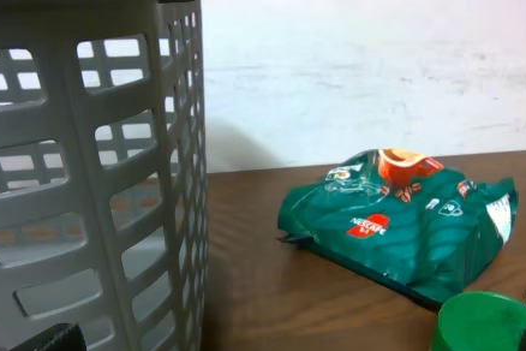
- Does the width of the dark-green snack bag @ (394, 216) exceed 5.4 centimetres? Format: JSON
- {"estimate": true}
- Camera stays still; the dark-green snack bag @ (394, 216) moves. Right or left to be horizontally centred? Format: JSON
- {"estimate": "left"}
